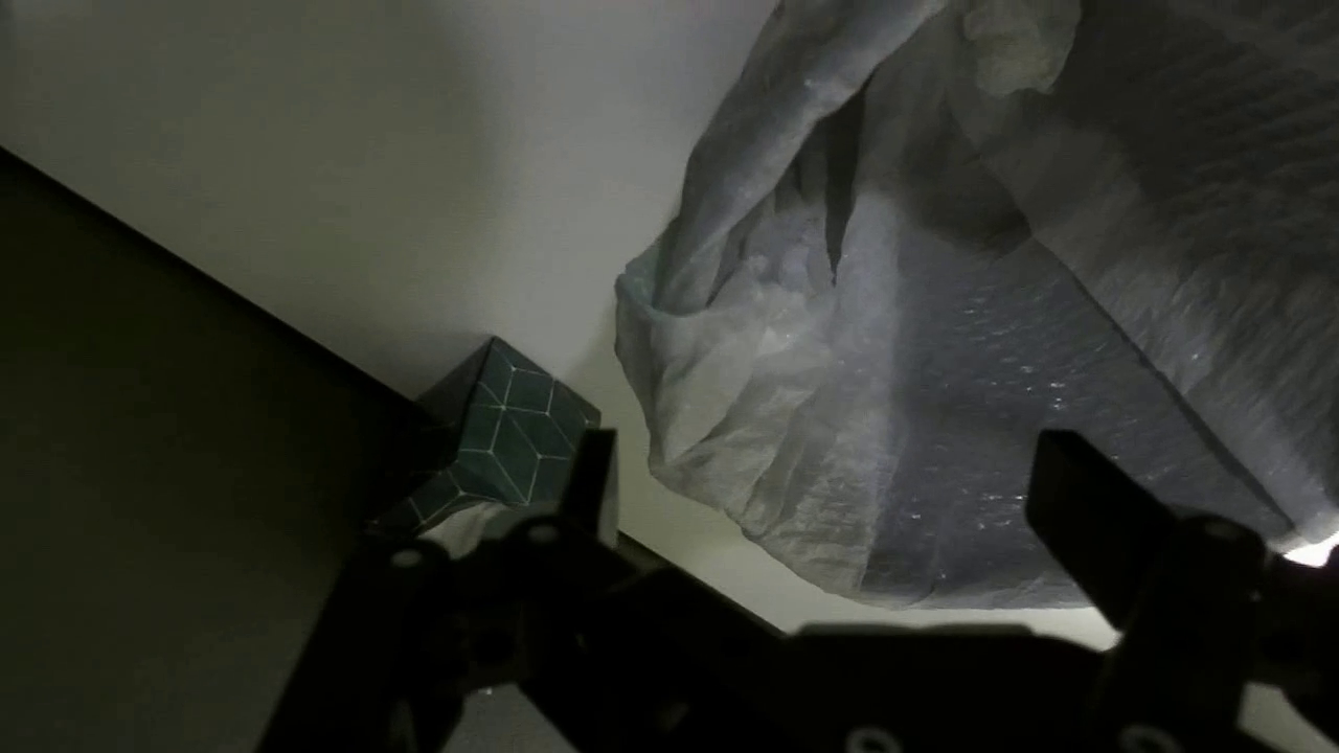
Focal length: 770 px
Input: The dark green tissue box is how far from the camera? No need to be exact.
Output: Its depth is about 56 centimeters.
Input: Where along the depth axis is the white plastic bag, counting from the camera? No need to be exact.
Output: About 30 centimeters from the camera.
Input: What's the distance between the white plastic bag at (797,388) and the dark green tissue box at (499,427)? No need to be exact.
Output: roughly 31 centimeters
